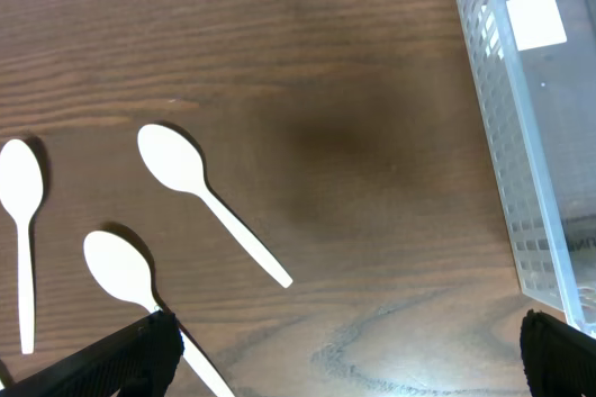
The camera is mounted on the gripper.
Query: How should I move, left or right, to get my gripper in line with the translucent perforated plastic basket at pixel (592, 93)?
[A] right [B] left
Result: [A] right
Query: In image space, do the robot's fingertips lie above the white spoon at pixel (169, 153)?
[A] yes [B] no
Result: [B] no
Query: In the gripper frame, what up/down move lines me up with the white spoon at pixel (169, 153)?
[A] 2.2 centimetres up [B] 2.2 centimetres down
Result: [B] 2.2 centimetres down
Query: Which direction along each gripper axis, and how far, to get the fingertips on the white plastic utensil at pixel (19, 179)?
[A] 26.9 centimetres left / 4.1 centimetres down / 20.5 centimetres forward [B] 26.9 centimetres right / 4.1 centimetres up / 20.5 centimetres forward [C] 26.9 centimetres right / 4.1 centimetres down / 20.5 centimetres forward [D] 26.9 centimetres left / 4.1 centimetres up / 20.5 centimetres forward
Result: [A] 26.9 centimetres left / 4.1 centimetres down / 20.5 centimetres forward
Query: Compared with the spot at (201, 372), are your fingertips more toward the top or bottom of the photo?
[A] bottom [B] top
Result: [B] top
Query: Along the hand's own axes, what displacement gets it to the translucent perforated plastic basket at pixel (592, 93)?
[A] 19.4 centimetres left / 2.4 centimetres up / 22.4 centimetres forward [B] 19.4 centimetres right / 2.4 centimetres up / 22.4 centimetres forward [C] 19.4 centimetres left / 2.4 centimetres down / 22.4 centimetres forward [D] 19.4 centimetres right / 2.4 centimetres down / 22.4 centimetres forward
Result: [B] 19.4 centimetres right / 2.4 centimetres up / 22.4 centimetres forward
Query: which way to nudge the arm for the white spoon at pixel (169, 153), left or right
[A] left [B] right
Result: [A] left
